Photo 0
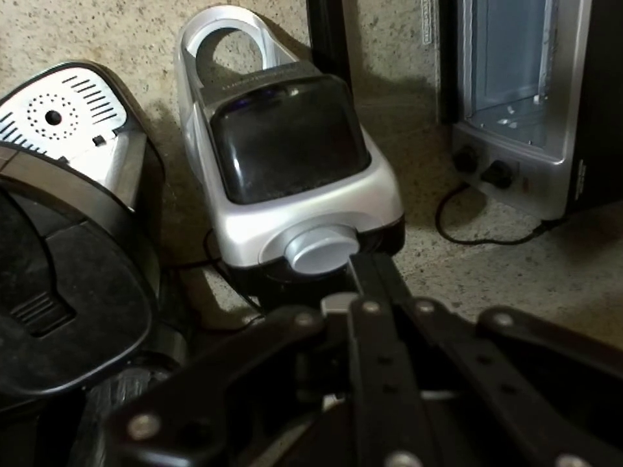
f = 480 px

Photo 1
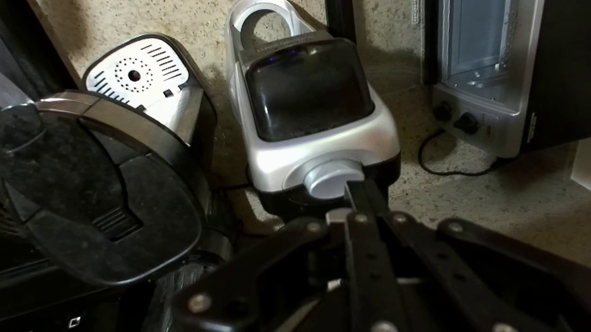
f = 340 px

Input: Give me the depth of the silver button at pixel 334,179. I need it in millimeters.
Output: 219
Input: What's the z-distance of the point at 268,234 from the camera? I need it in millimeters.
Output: 773
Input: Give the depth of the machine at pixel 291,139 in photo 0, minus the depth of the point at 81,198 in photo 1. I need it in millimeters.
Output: -55
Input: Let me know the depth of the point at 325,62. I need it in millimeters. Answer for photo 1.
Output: 223
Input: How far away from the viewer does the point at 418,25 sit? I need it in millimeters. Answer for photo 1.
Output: 605
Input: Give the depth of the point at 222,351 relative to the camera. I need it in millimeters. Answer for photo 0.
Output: 106
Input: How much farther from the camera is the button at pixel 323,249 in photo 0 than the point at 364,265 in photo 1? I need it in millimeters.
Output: 157
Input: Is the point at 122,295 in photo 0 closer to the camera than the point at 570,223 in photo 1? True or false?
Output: True.
